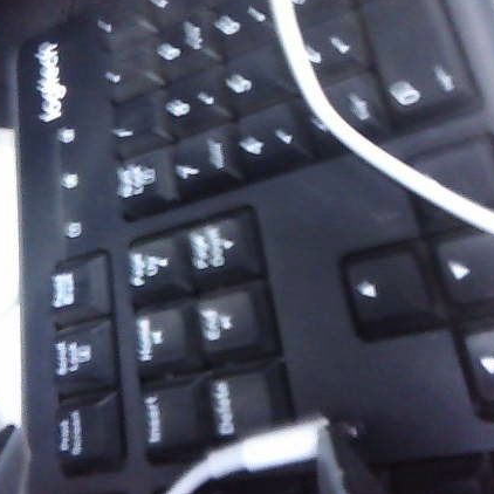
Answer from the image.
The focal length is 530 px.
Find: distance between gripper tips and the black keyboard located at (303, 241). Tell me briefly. The black keyboard located at (303, 241) is 5.6 cm away.
